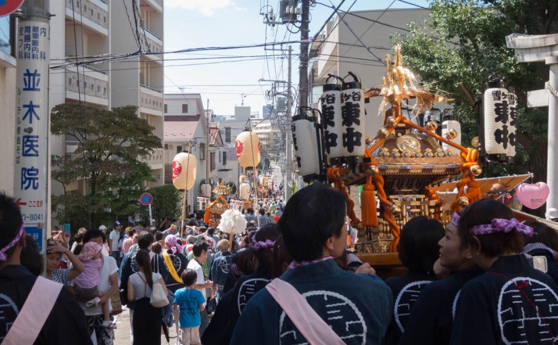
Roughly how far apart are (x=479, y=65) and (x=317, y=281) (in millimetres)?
13407

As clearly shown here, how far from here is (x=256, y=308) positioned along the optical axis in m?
2.53

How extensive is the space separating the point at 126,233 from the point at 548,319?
16854 millimetres

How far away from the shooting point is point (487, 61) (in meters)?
14.7

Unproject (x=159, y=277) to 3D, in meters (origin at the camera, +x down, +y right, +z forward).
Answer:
(1.42, -1.60, 8.42)

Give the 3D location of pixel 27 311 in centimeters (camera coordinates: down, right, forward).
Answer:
(71, -128, 317)

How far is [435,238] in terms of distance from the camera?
3.88m

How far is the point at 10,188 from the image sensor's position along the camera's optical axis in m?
11.0

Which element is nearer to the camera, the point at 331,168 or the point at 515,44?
the point at 331,168

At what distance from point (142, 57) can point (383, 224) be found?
90.6ft

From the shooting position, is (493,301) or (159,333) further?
(159,333)

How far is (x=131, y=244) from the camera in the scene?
1540 cm

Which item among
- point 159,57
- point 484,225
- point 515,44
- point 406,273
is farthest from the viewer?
point 159,57

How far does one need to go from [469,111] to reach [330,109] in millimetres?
8012

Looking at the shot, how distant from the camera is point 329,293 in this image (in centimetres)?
259

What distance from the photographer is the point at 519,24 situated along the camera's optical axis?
15.3m

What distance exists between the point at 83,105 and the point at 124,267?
17.2m

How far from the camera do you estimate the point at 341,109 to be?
8.80 meters

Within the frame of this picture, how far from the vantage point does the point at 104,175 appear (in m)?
24.9

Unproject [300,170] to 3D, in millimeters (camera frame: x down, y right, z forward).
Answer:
(-38, 347, 10008)

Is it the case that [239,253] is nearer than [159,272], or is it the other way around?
[239,253]

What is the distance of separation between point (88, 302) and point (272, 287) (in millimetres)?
5292

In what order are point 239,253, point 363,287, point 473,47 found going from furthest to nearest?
point 473,47 → point 239,253 → point 363,287
